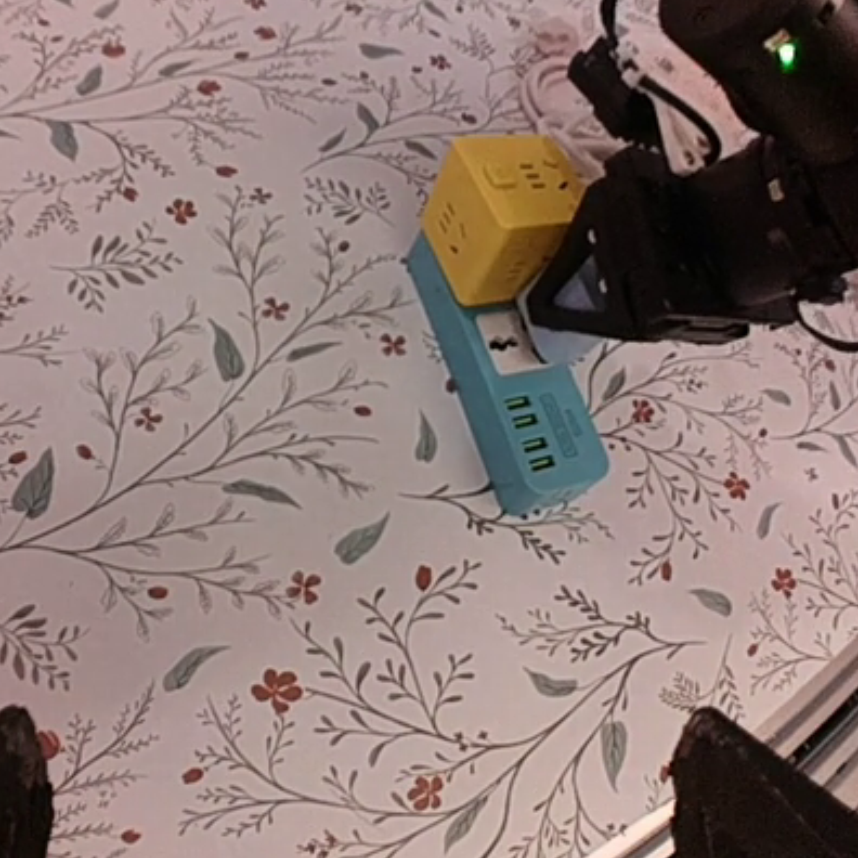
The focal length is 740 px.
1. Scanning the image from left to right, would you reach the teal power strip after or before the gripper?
After
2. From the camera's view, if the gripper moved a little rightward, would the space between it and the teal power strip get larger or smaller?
Smaller
